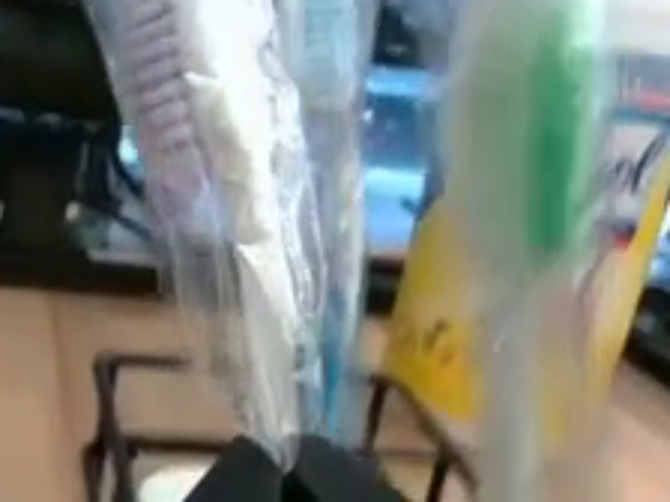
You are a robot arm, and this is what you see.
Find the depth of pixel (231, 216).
107 mm.
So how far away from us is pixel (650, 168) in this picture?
418 mm.
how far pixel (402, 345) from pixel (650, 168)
130 mm.
